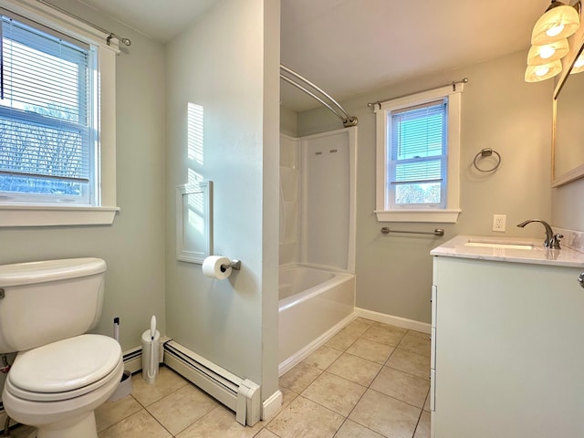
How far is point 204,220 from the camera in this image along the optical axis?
158 cm

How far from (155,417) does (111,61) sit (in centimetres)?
207

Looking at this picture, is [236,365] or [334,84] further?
[334,84]

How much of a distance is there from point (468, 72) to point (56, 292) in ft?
10.4

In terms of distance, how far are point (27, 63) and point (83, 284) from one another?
1.20 m

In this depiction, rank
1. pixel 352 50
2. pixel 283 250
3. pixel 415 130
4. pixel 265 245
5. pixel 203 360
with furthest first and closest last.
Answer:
pixel 283 250 > pixel 415 130 > pixel 352 50 > pixel 203 360 > pixel 265 245

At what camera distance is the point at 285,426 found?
1.30 meters

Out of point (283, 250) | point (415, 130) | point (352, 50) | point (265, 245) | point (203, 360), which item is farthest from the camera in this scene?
point (283, 250)

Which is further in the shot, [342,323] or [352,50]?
[342,323]

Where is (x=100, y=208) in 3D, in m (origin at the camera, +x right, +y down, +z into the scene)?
(-1.15, -0.06, 1.55)

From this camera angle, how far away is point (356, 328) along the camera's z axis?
2.48 meters

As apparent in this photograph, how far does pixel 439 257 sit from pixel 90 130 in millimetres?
2047

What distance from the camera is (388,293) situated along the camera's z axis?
255 centimetres

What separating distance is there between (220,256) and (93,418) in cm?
85

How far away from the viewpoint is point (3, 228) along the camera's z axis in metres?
1.27

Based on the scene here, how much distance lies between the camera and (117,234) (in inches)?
65.7

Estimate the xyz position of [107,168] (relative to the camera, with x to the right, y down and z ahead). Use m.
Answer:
(-1.14, -0.31, 1.59)

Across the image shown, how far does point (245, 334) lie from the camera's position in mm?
1396

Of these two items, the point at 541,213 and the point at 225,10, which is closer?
the point at 225,10

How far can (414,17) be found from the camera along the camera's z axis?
63.4 inches

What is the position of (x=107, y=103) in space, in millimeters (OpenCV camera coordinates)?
(-1137, -711, 1589)

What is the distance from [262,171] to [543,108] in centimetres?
209

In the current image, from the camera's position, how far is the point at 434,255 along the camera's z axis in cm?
115
